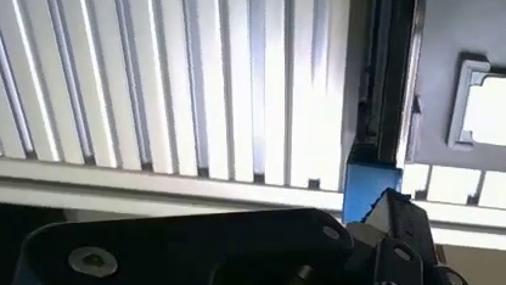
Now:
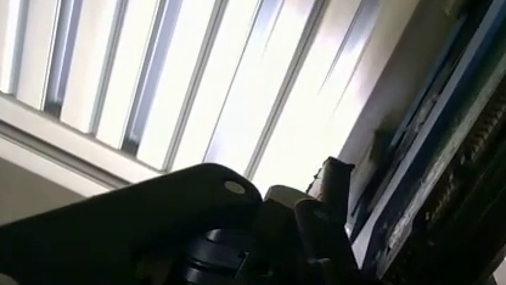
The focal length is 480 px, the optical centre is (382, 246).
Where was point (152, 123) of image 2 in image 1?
[211, 149]
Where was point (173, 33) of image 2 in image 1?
[202, 81]
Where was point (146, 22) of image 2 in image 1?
[183, 82]
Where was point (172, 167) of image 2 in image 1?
[234, 174]
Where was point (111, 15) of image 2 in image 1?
[161, 87]
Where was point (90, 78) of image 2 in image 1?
[162, 135]
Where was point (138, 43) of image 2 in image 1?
[183, 98]
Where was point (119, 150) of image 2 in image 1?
[197, 177]
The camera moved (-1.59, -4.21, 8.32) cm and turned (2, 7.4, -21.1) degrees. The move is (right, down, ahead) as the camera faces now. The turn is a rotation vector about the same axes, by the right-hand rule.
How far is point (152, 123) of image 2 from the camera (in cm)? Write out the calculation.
Match in image 1: (211, 149)
Lens distortion: small
Corrected for the turn = (211, 149) rotated by (-2, -7.4, 21.1) degrees = (187, 93)
Shift in x = 187 - 152 = 35 px
Pixels from centre = 187 - 382 = -195 px
Depth = (focal length * move right - pixels from centre * move ahead) / shift = (480 * (-1.59) - (-195) * 8.32) / 35 = (-763.2 - (-1622.4)) / 35 = 859.2 / 35 = 24.5 cm
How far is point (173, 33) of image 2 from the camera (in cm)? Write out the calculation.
Match in image 1: (202, 81)
Lens distortion: small
Corrected for the turn = (202, 81) rotated by (-2, -7.4, 21.1) degrees = (205, 25)
Shift in x = 205 - 173 = 32 px
Pixels from centre = 205 - 382 = -177 px
Depth = (focal length * move right - pixels from centre * move ahead) / shift = (480 * (-1.59) - (-177) * 8.32) / 32 = (-763.2 - (-1472.64)) / 32 = 709.44 / 32 = 22.2 cm
